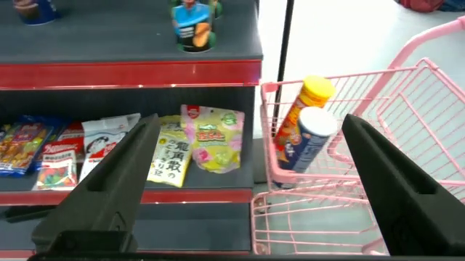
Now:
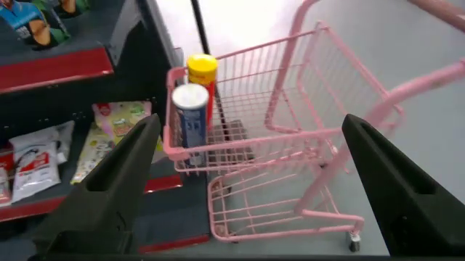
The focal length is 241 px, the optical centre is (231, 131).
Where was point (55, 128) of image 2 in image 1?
[126, 119]
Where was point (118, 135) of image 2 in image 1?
[199, 140]
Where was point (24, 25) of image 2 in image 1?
[191, 26]
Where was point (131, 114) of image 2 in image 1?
[220, 122]
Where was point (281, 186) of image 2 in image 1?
[324, 214]
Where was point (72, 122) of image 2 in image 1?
[139, 115]
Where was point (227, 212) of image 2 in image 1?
[270, 232]
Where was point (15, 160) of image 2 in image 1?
[86, 145]
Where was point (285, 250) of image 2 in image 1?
out of view
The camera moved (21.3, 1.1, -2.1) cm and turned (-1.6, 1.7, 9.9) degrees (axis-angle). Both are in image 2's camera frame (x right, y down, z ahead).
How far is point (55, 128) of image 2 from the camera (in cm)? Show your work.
Match in image 1: (126, 119)
Lens distortion: small
With the camera's turn undone = (126, 119) rotated by (1.6, -1.7, -9.9) degrees = (116, 131)
Parallax in x = 116 − 55 = 61 px
Pixels from centre = 116 − 231 = -115 px
Depth = (focal length × move right − pixels from centre × move ahead) / parallax = (241 × 21.3 − (-115) × (-2.1)) / 61 = (5133.3 − 241.5) / 61 = 4891.8 / 61 = 80.2 cm
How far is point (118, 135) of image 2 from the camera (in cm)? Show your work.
Match in image 1: (199, 140)
Lens distortion: small
With the camera's turn undone = (199, 140) rotated by (1.6, -1.7, -9.9) degrees = (193, 139)
Parallax in x = 193 − 118 = 75 px
Pixels from centre = 193 − 231 = -38 px
Depth = (focal length × move right − pixels from centre × move ahead) / parallax = (241 × 21.3 − (-38) × (-2.1)) / 75 = (5133.3 − 79.8) / 75 = 5053.5 / 75 = 67.4 cm
